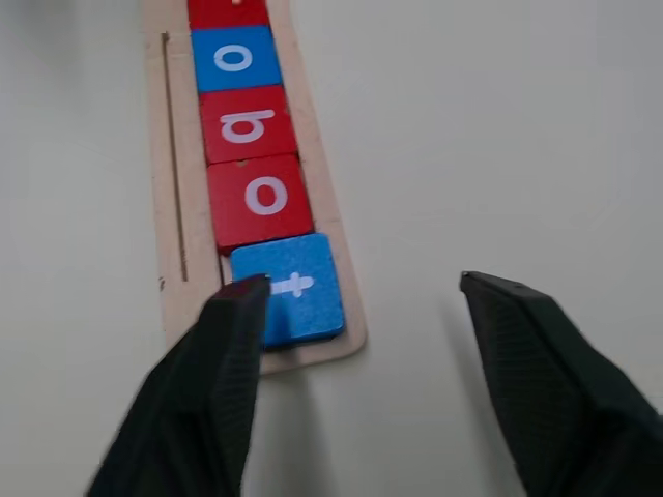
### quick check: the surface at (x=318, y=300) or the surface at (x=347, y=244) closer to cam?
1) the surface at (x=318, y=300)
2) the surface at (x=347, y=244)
1

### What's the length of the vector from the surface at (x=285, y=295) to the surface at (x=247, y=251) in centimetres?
1.9 cm

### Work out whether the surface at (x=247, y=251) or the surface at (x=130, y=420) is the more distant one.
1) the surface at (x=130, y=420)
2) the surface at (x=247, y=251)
2

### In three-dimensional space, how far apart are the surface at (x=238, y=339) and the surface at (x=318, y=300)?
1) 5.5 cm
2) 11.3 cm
1

